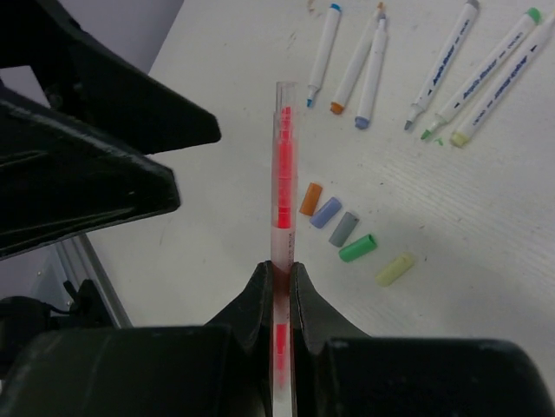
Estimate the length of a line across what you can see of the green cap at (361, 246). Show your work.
Physical size ≈ 3.2 cm
Edge pixels: (340, 257), (374, 240)
Apparent size = √((374 - 340)² + (257 - 240)²) = 38 px
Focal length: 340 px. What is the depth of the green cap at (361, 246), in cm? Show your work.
Depth = focal length · physical size / apparent size = 340 · 3.2 / 38 = 28.6 cm
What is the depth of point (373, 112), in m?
0.307
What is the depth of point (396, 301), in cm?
26.0
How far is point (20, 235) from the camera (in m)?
0.098
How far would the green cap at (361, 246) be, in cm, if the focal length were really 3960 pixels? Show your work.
Depth = focal length · physical size / apparent size = 3960 · 3.2 / 38 = 333.5 cm
